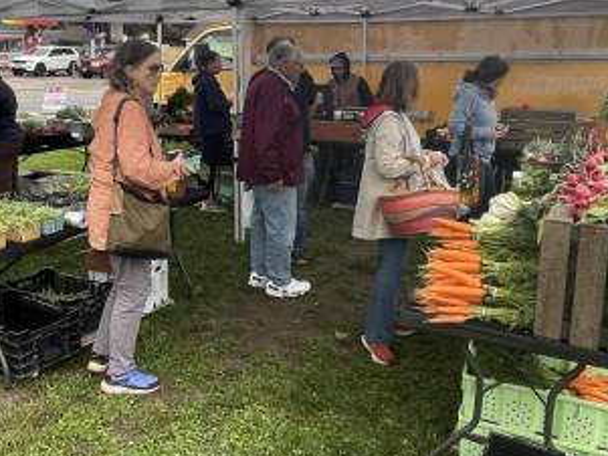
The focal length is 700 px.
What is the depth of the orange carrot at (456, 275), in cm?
266.3
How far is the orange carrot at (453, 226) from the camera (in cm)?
292.2
